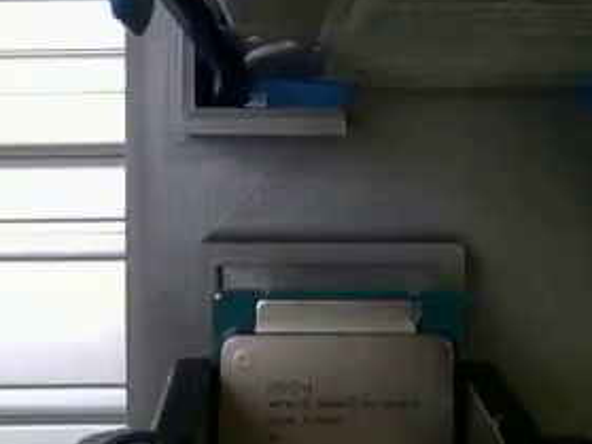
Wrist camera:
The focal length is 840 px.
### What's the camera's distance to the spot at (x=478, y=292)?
It's about 19.4 centimetres away.

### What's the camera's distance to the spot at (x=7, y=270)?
It's about 20.0 centimetres away.

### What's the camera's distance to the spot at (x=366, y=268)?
It's about 18.4 centimetres away.

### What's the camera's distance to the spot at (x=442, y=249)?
It's about 18.3 centimetres away.

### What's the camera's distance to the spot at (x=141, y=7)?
It's about 6.8 centimetres away.

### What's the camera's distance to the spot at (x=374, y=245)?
It's about 18.5 centimetres away.

